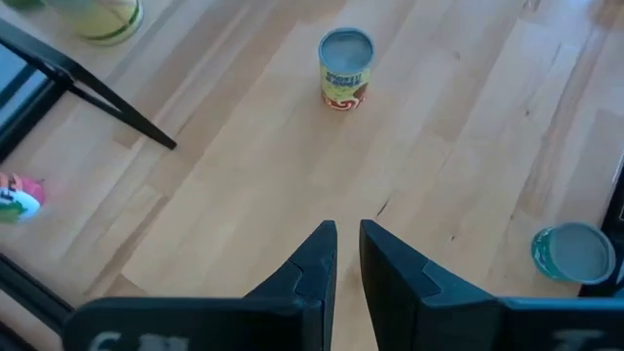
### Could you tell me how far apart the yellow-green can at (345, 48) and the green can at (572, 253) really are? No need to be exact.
13 inches

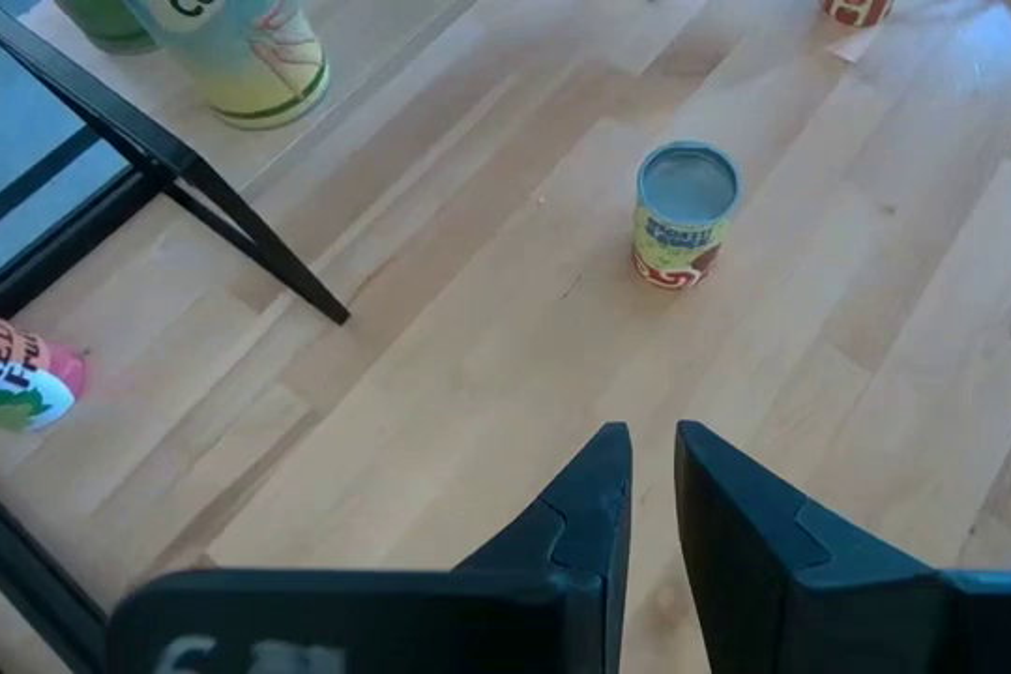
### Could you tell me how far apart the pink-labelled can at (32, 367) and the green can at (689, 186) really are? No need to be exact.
17 inches

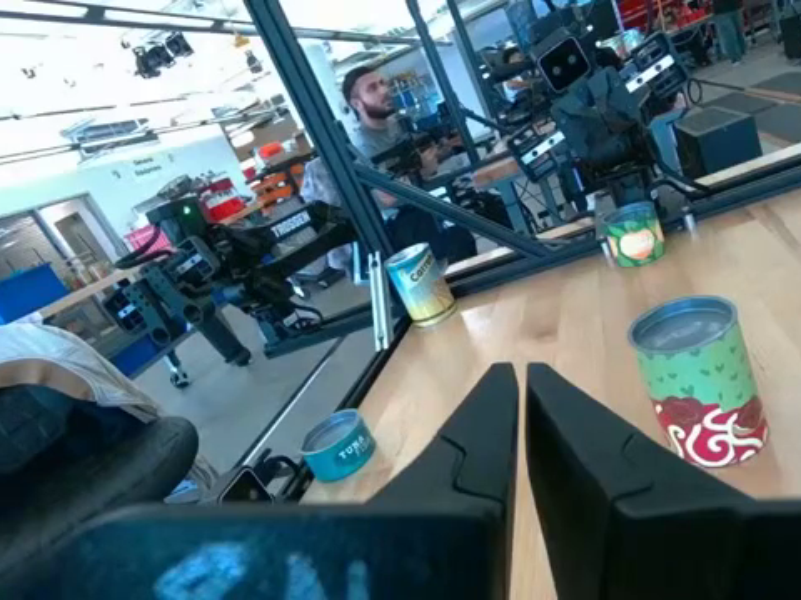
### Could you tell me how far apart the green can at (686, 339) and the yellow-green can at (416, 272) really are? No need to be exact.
18 inches

